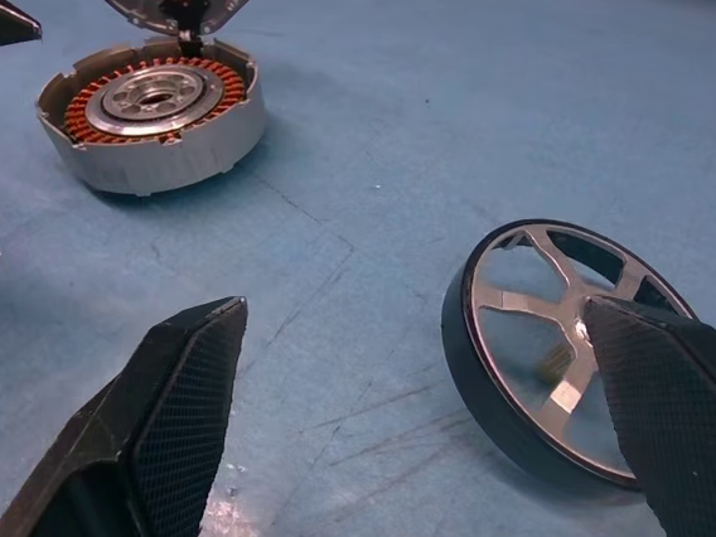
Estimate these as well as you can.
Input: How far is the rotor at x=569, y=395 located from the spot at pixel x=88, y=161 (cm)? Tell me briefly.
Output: Between the rotor at x=569, y=395 and the spot at pixel x=88, y=161, the distance is 19.3cm.
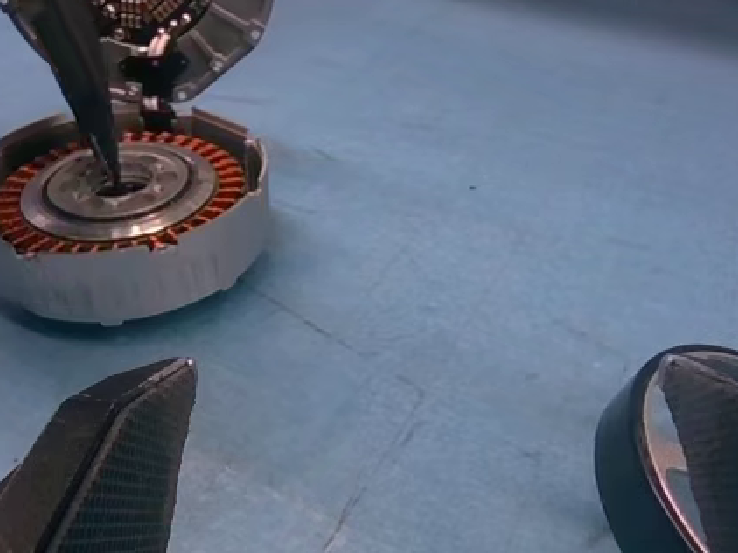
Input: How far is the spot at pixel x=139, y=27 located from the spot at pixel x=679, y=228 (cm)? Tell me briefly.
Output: Between the spot at pixel x=139, y=27 and the spot at pixel x=679, y=228, the distance is 21.7cm.
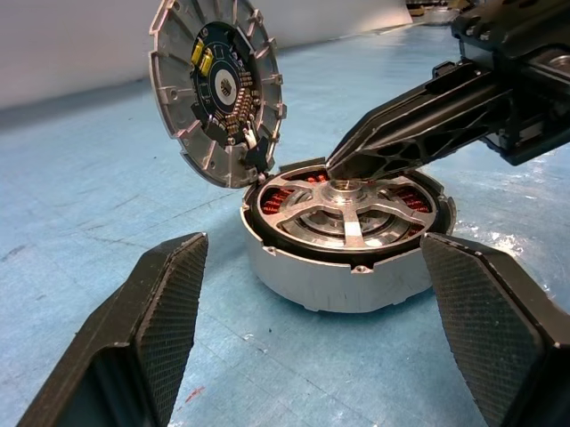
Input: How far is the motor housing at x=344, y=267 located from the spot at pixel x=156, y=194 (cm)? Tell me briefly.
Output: Between the motor housing at x=344, y=267 and the spot at pixel x=156, y=194, the distance is 17.3cm.
